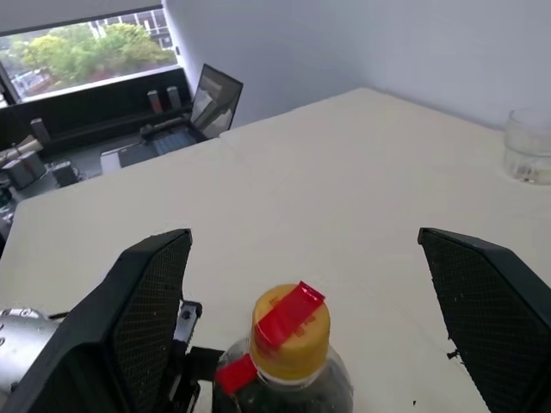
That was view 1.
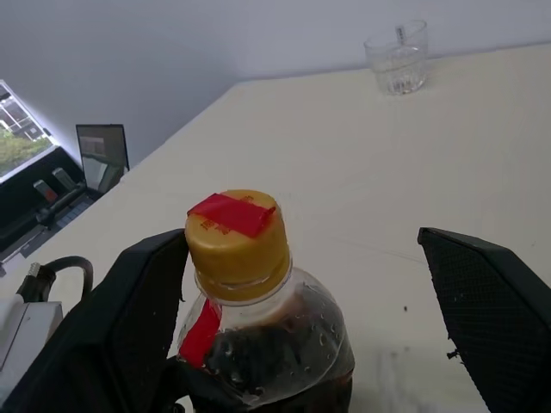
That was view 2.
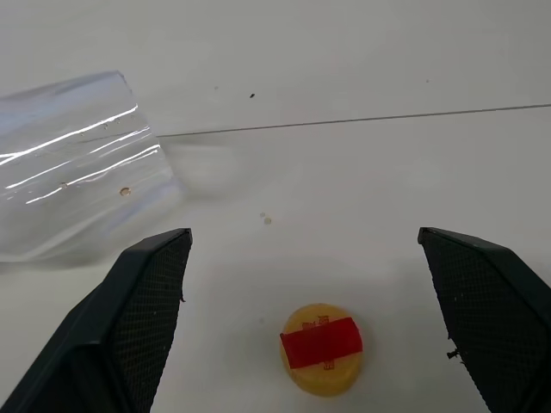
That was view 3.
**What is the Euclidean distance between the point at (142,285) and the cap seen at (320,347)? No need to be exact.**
7 centimeters

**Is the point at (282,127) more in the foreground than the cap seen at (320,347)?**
no

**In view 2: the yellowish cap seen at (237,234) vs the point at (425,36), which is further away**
the point at (425,36)

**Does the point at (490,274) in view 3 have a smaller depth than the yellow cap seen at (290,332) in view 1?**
yes

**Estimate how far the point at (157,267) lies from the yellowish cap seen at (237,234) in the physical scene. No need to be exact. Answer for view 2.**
2 centimeters

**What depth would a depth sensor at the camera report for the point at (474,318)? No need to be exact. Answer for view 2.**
8 centimeters

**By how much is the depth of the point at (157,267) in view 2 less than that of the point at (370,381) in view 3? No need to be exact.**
3 centimeters

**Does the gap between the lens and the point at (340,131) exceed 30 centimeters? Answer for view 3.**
no

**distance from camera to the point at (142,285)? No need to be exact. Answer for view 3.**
7 centimeters

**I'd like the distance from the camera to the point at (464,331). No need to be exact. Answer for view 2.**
8 centimeters

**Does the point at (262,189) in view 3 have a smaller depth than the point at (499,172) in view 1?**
yes

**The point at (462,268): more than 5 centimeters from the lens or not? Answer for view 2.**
yes

